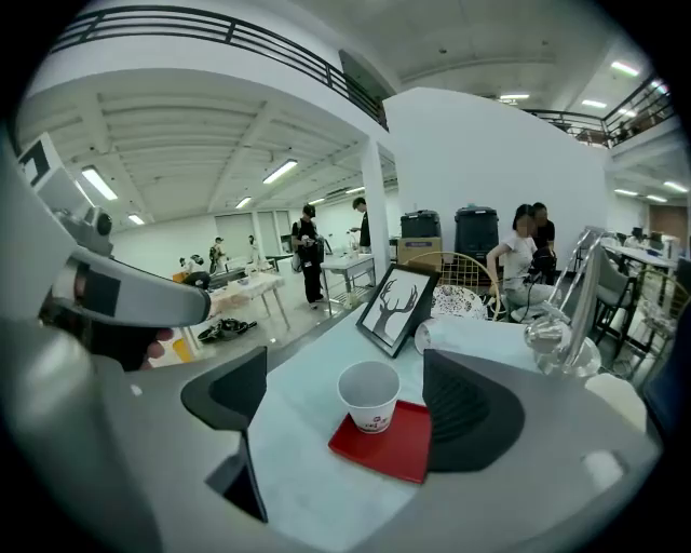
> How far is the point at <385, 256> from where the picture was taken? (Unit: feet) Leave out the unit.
8.3
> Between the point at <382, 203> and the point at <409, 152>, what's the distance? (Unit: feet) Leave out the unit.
3.9
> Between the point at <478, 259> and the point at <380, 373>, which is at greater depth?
point at <478, 259>
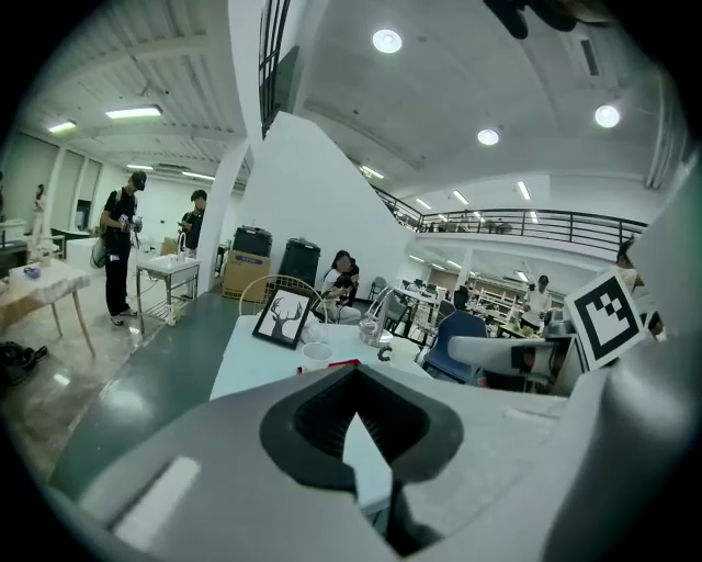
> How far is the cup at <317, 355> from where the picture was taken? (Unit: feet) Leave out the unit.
1.3
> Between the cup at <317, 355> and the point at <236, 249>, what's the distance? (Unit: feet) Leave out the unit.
8.1
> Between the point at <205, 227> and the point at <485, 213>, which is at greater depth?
point at <485, 213>
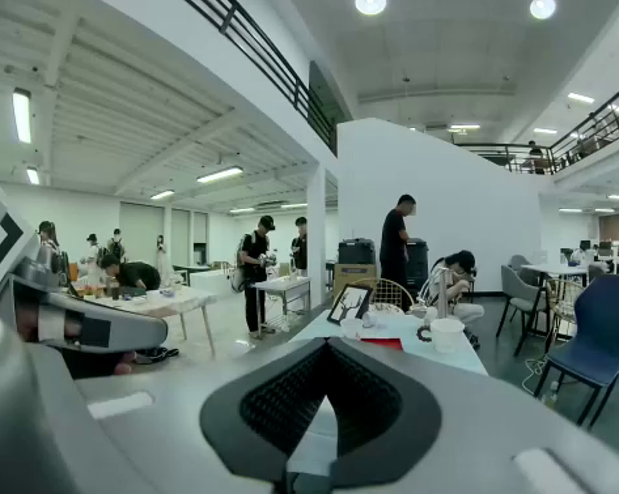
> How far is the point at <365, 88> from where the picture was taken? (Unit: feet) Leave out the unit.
13.9
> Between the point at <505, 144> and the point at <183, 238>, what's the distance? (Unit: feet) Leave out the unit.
29.5
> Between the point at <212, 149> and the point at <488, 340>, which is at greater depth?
point at <212, 149>
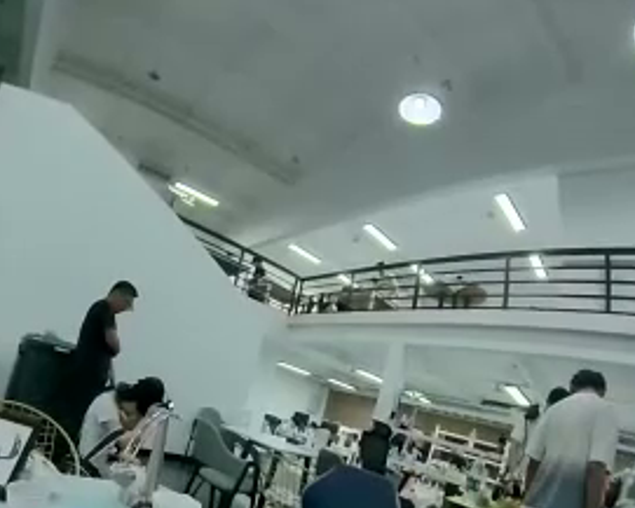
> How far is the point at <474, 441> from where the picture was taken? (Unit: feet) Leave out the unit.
13.5
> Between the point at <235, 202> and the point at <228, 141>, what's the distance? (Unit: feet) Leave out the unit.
4.1
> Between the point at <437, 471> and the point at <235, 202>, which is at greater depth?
point at <235, 202>
